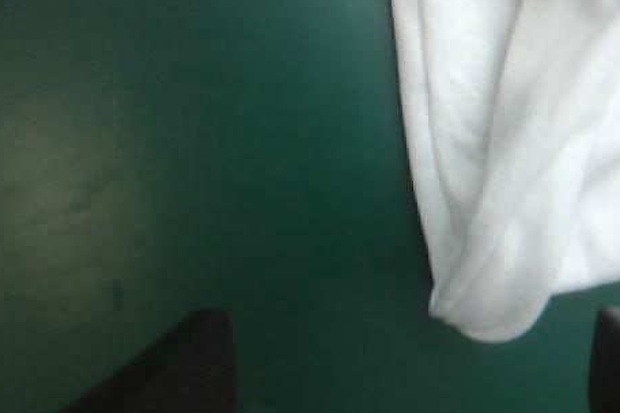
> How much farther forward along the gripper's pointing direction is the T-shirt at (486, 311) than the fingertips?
Estimated 4.4 centimetres.
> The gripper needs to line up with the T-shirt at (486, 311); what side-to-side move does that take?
About 1.7 centimetres right, I think.
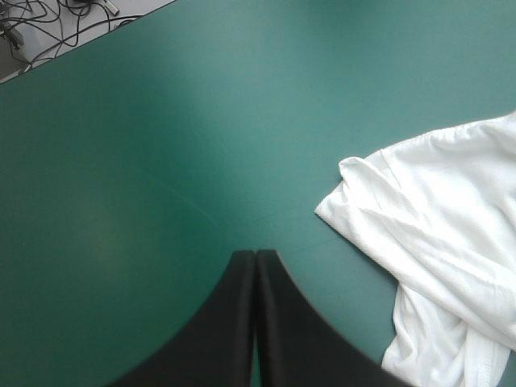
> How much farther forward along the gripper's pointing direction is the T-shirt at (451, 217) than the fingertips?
Estimated 21.0 centimetres.
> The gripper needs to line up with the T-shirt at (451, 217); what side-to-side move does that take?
About 17.1 centimetres right, I think.
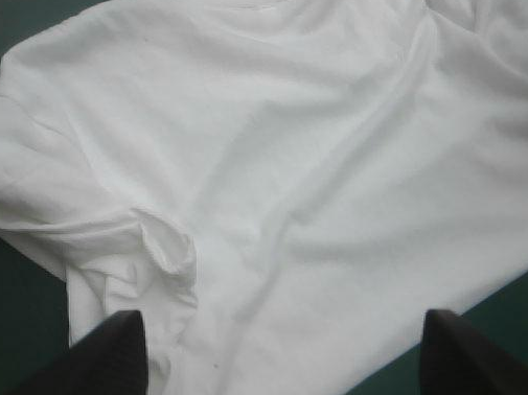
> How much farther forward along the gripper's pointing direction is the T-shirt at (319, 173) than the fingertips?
Estimated 24.2 centimetres.
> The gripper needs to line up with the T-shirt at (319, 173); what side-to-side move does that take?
About 2.5 centimetres right, I think.
